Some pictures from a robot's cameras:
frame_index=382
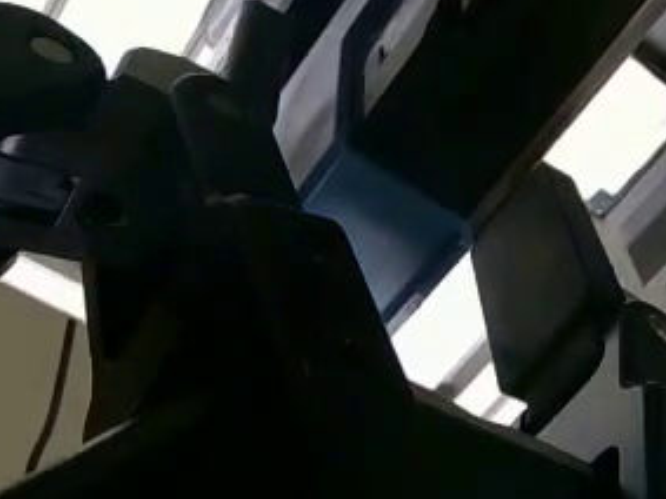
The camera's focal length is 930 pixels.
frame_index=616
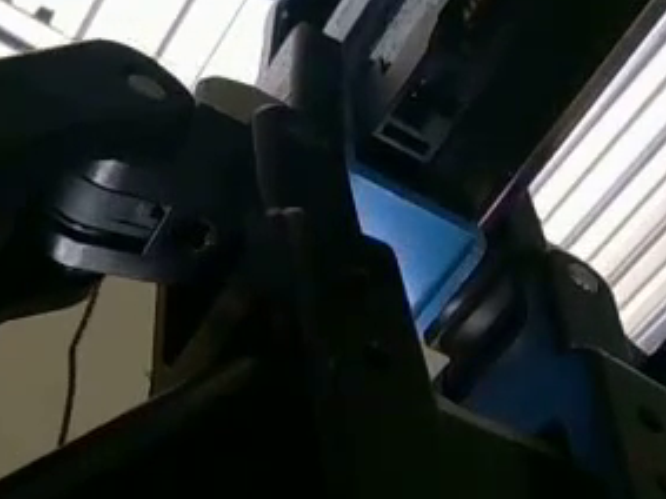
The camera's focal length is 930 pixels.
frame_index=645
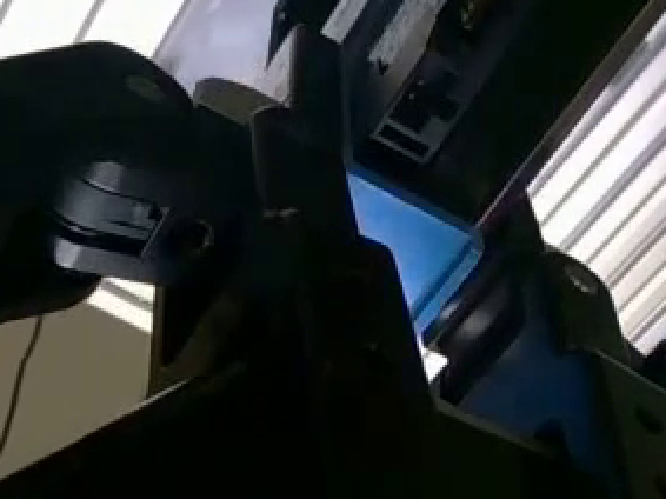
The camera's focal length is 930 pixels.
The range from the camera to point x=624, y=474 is 8.6 centimeters.
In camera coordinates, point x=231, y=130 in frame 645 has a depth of 11.6 centimeters.
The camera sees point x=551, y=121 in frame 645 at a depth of 13.2 centimeters.
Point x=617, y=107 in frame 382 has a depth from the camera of 25.3 centimeters.
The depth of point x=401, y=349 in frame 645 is 8.6 centimeters.
